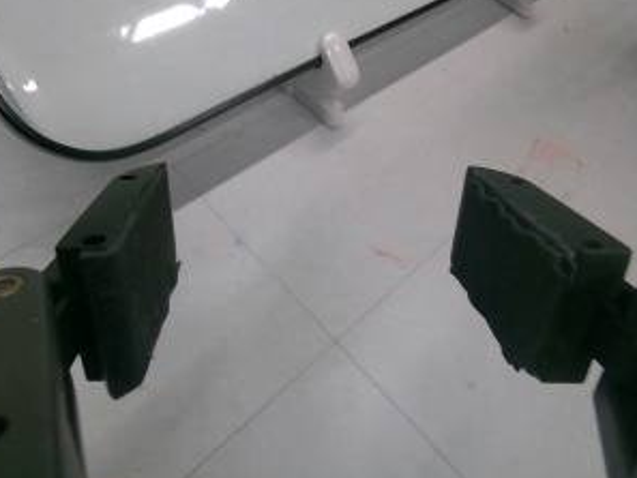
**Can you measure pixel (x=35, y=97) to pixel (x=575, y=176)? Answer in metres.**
0.226

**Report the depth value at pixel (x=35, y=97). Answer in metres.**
0.127

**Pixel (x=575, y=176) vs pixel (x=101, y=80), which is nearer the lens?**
pixel (x=101, y=80)

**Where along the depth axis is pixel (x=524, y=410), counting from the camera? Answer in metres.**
0.159

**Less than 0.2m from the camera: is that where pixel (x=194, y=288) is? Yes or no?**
Yes.

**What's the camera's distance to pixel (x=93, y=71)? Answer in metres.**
0.136

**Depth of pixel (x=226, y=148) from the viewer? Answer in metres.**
0.191

